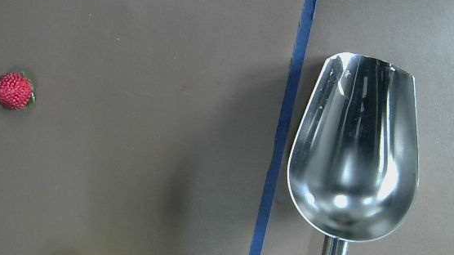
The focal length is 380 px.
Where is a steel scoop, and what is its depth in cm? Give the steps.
Pixel: (352, 158)
Edges: (287, 183), (417, 183)
Size in pixels = 417 - 287 = 130 px
True size ≈ 10.0 cm
Depth = focal length * true size / size in pixels = 380 * 10.0 / 130 = 29.2 cm
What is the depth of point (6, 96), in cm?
31.5
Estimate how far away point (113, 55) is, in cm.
33.6
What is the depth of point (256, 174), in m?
0.332
